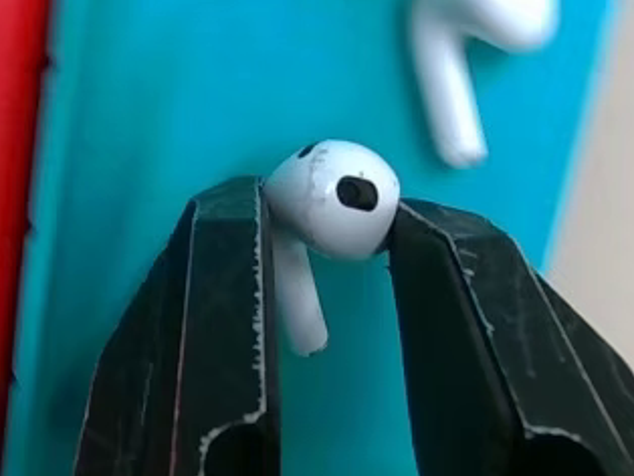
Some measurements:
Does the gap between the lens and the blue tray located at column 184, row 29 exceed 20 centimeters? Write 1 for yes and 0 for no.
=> 0
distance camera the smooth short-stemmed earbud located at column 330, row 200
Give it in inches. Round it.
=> 4 inches
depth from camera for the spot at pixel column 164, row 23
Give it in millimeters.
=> 92 millimeters
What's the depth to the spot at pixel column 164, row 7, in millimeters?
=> 91 millimeters
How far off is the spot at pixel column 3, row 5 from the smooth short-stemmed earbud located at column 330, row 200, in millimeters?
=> 42 millimeters
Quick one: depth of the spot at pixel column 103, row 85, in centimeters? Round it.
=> 9 centimeters
